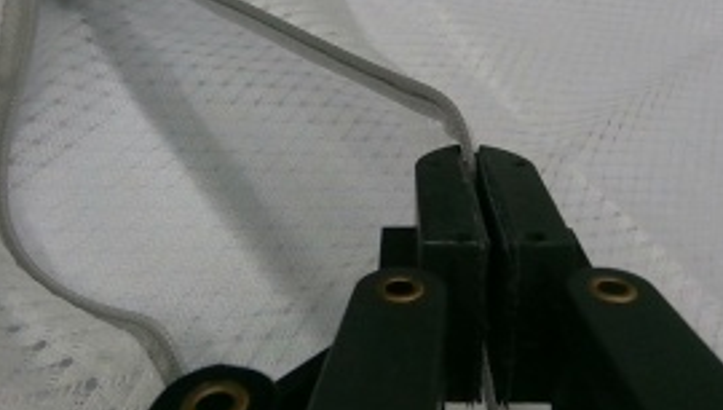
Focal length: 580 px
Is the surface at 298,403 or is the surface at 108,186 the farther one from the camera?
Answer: The surface at 108,186 is further away.
